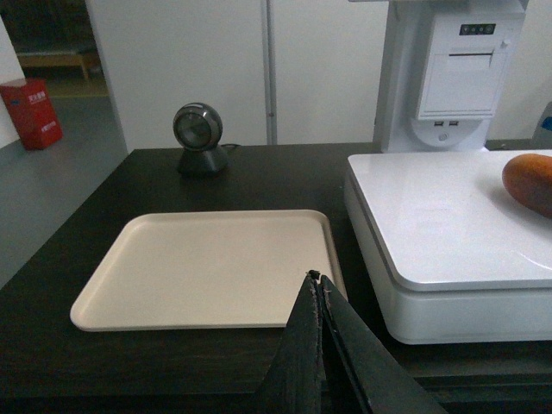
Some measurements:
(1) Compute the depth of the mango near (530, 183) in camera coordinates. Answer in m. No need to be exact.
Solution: Close to 0.36 metres.
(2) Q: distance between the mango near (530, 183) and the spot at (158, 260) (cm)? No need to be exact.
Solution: roughly 45 centimetres
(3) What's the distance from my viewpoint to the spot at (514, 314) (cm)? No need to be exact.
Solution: Approximately 31 centimetres.
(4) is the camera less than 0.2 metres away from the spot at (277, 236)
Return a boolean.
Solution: false
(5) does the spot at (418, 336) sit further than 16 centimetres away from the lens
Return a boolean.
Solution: true
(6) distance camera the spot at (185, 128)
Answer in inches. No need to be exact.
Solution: 26 inches from the camera.
